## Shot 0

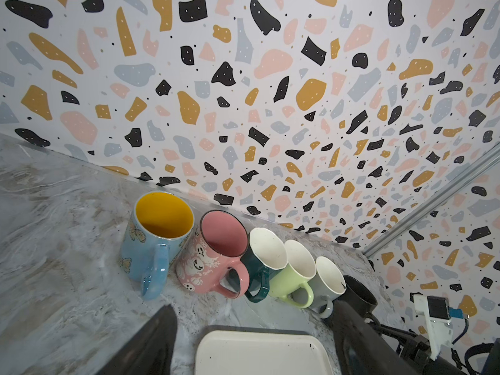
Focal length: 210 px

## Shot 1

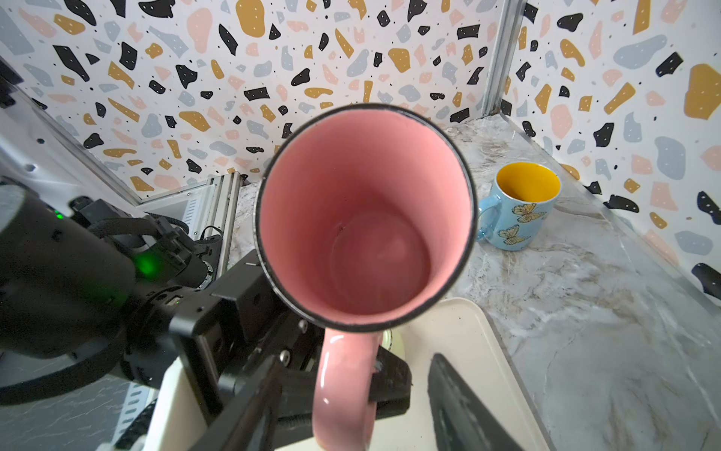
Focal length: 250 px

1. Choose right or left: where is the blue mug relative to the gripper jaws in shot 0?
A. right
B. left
B
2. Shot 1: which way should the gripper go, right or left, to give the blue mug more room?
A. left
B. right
A
